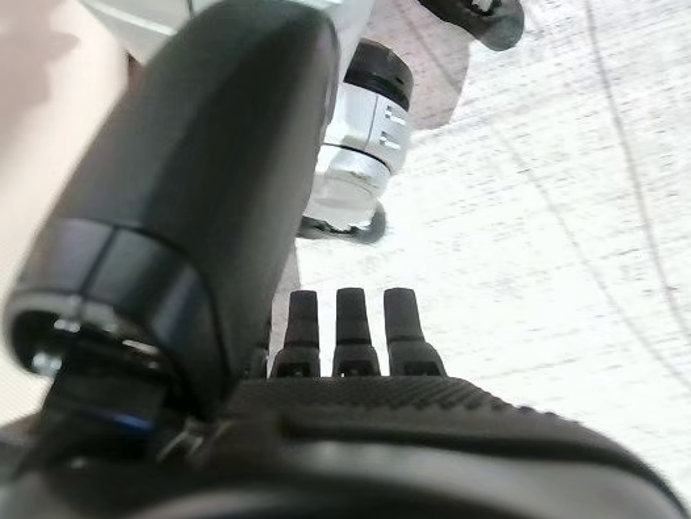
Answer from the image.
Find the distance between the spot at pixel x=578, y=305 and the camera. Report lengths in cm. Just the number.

59

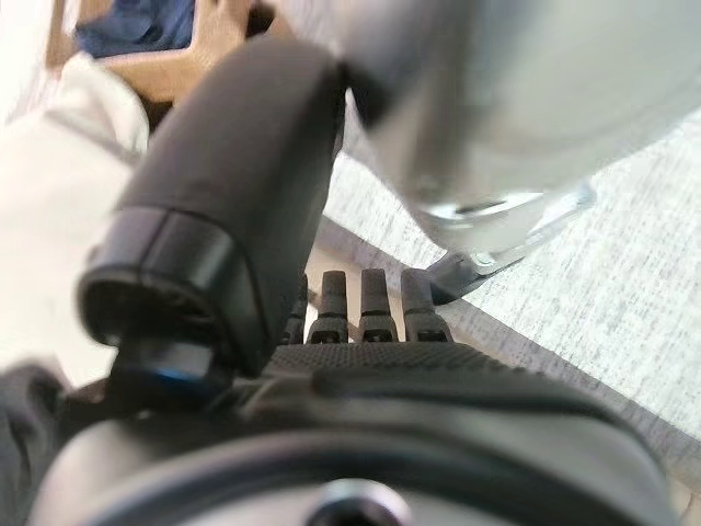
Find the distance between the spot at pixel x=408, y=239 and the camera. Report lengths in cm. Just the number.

64

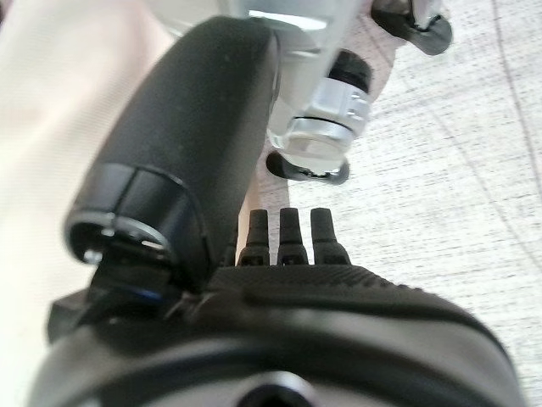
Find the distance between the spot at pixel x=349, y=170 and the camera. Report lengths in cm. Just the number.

60

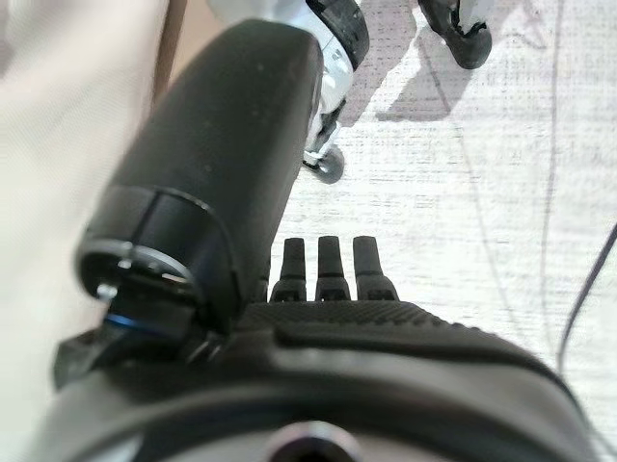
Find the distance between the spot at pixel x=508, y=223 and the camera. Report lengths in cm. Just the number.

54

